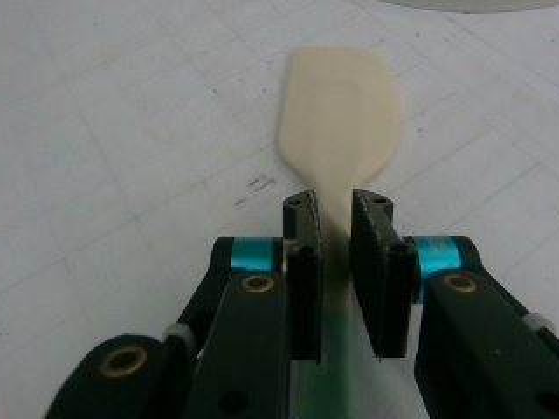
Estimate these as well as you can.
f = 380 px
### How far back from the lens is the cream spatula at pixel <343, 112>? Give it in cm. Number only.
13.8

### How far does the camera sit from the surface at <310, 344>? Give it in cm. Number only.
7.6

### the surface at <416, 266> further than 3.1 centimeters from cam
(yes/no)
Yes.

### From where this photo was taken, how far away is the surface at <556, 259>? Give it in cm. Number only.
10.5

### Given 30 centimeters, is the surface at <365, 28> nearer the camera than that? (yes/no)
Yes.

